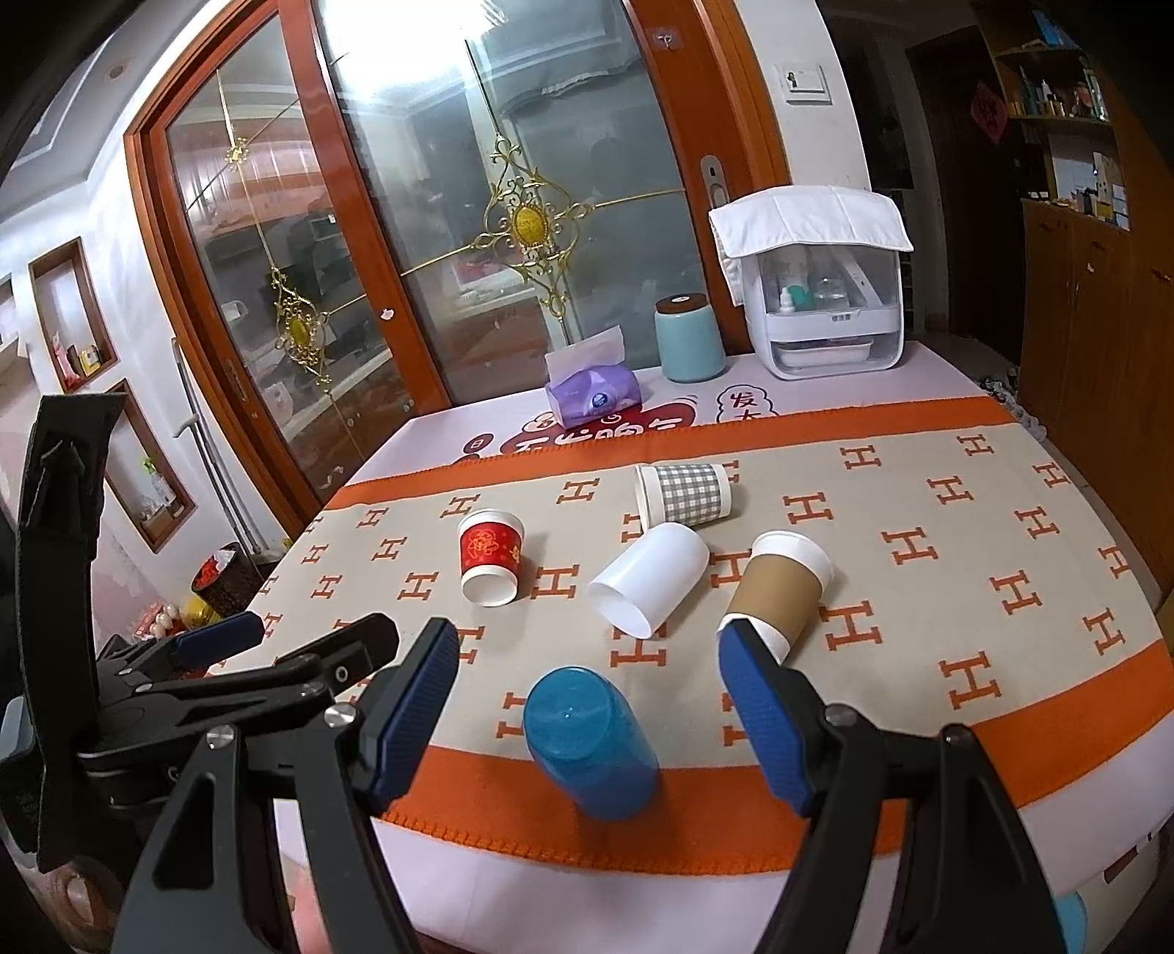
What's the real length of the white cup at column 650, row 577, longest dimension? 106 millimetres
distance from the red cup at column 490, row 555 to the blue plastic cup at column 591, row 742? 249 millimetres
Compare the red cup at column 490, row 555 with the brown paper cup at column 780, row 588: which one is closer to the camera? the brown paper cup
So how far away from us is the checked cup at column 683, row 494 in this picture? 416 millimetres
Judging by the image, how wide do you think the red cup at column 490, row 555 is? 61 millimetres
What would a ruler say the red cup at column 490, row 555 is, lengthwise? 97 millimetres
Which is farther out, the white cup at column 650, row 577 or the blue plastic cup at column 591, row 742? the white cup
